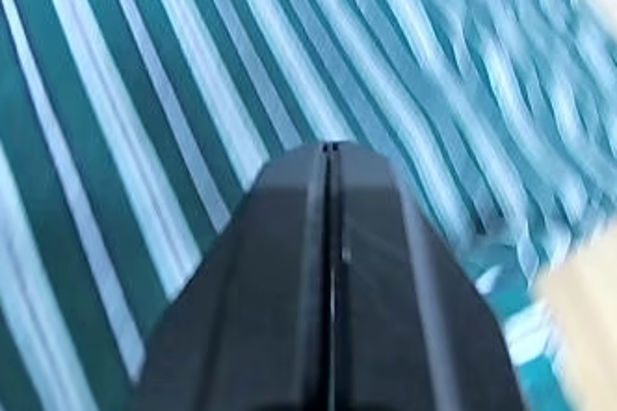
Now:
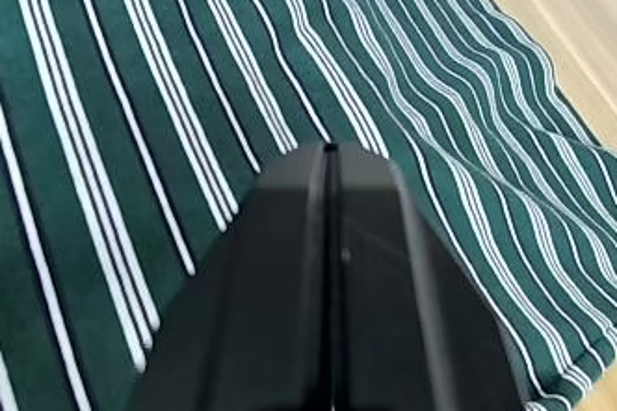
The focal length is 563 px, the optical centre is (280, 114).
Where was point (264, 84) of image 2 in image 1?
out of view
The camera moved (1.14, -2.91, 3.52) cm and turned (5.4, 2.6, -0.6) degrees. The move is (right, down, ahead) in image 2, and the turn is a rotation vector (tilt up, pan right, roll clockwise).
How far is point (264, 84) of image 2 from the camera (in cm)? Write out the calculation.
Same point in image 1: out of view, so can't triangulate
Depth ≈ 22.8 cm
